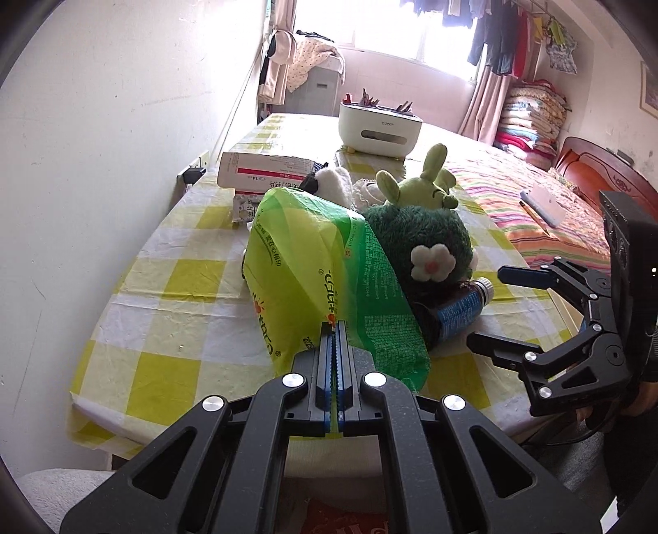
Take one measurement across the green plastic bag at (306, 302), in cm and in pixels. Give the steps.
Real span ≈ 8.4 cm
Endpoints: (258, 318), (395, 274)
Apparent span = √((395 - 258)² + (318 - 274)²) = 144 px
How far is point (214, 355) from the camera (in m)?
0.168
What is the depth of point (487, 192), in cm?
54.5
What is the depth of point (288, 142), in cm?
59.1
